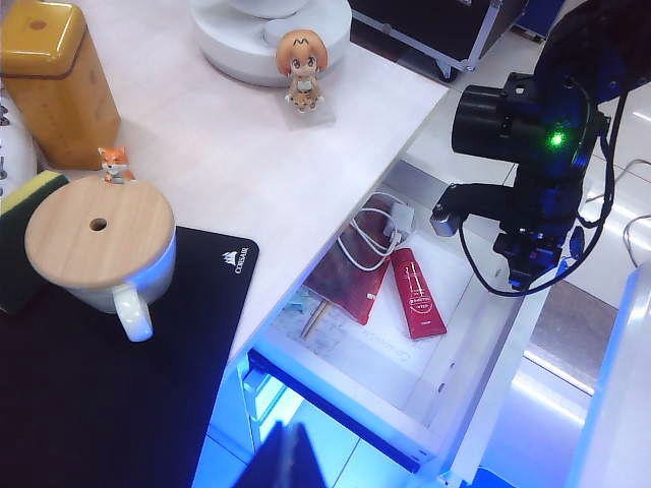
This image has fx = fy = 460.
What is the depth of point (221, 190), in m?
0.489
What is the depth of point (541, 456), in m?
1.080
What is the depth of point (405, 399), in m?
0.558
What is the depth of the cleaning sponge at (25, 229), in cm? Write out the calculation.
True span ~ 11.6 cm
Edges: (6, 312), (38, 175)
Span in the image = sqrt((38 - 6)**2 + (312 - 175)**2) = 141 px
Depth = focal length * true span / span in the image = 460 * 11.6 / 141 = 37.8 cm
